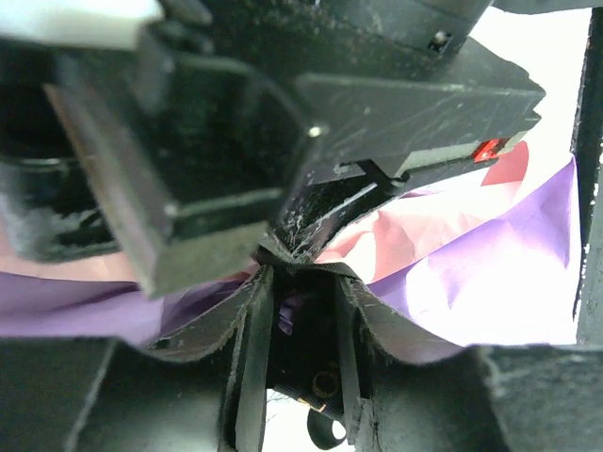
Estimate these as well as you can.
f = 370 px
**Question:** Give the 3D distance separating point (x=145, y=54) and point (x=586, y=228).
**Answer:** 12.1 in

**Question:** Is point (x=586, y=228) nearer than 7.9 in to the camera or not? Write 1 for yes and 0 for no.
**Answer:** 0

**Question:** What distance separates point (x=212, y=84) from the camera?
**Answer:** 1.2 in

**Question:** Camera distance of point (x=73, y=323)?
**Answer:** 4.1 in

